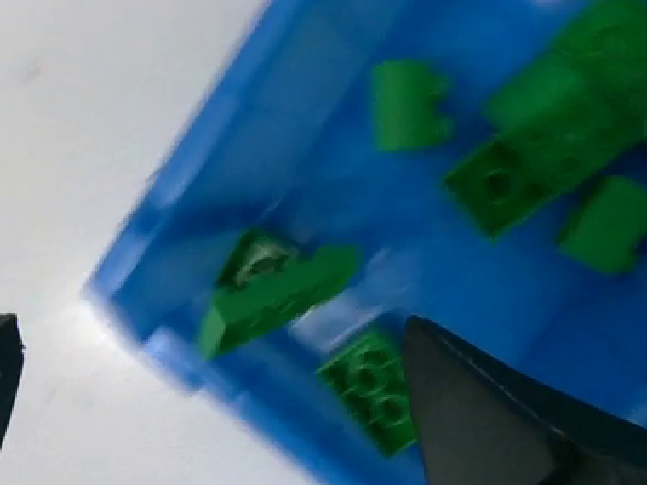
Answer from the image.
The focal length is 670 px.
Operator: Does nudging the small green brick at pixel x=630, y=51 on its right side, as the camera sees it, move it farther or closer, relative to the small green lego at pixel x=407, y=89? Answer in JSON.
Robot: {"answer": "closer"}
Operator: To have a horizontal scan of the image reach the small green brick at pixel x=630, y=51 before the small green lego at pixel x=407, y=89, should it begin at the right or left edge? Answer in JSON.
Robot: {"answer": "right"}
